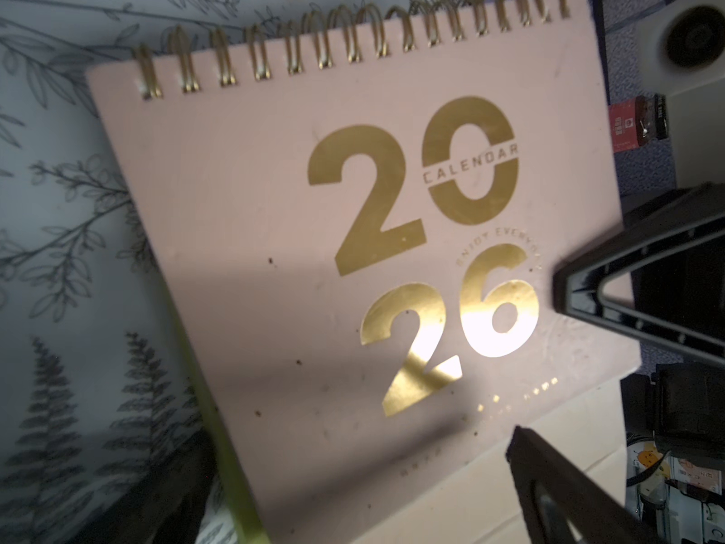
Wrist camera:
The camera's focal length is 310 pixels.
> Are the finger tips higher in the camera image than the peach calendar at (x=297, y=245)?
No.
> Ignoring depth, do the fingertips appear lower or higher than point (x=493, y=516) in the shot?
In the shot, the fingertips appear higher than point (x=493, y=516).
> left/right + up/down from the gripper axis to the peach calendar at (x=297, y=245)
The sideways and vertical offset from the gripper's axis to the peach calendar at (x=297, y=245) is 1.6 centimeters left and 5.8 centimeters up.
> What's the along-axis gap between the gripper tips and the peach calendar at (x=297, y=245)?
The remaining forward travel before the fingers are even with the peach calendar at (x=297, y=245) is 1.0 centimeters.
